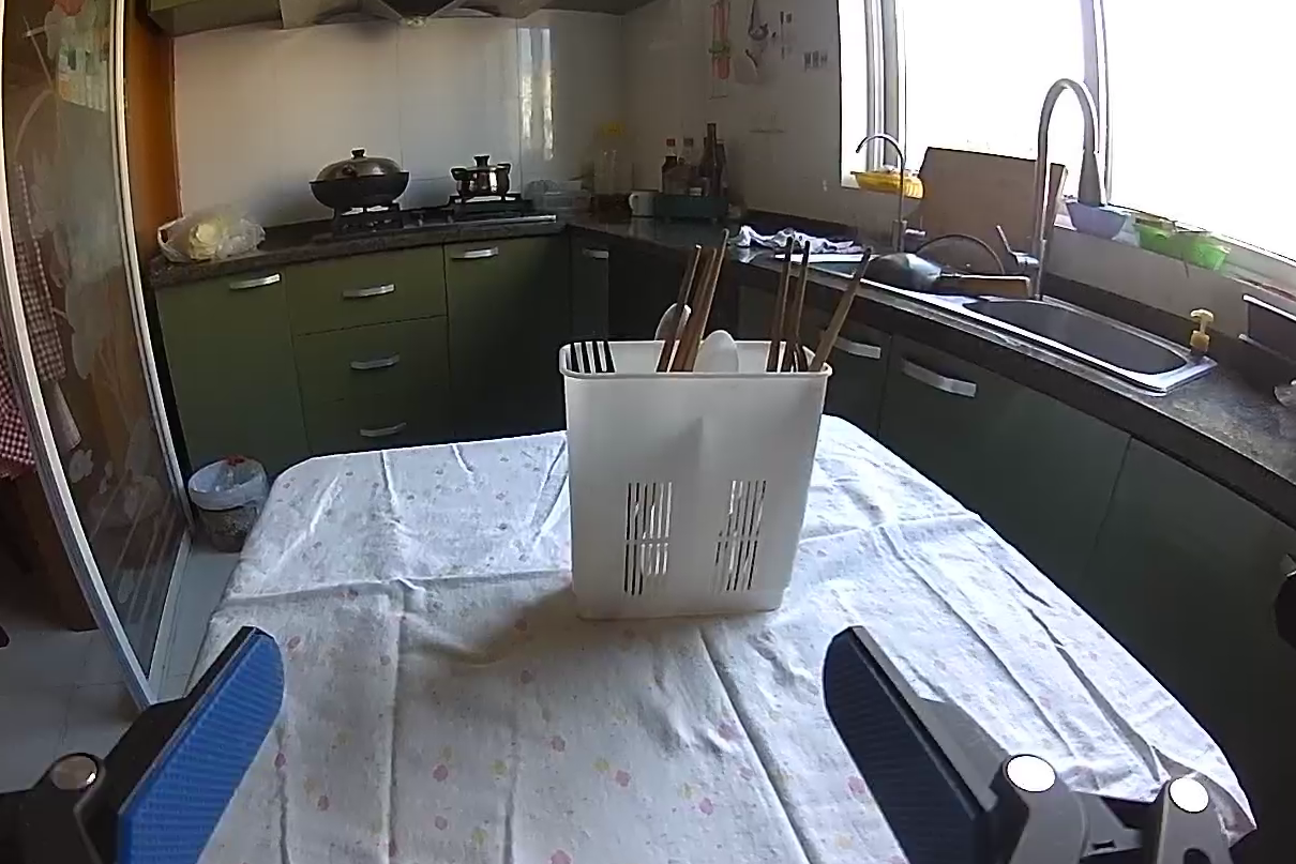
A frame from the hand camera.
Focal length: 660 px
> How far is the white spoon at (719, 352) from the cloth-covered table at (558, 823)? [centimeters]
Estimated: 26.6 centimeters.
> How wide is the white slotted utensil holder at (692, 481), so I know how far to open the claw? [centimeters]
About 13.5 centimeters.
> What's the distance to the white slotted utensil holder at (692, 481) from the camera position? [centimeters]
Estimated at 35.0 centimeters.
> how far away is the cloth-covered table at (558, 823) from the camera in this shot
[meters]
0.260 meters, roughly.
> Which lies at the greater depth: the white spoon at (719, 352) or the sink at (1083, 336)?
I think the sink.
